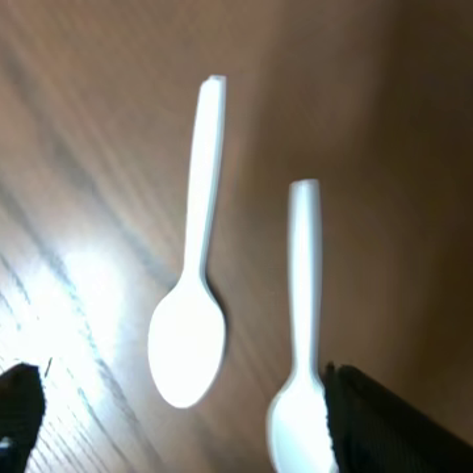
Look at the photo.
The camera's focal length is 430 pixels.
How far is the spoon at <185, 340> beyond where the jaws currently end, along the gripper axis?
11.0 cm.

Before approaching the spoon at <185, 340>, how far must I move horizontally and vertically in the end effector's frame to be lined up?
0.4 cm to the right; 7.8 cm down.

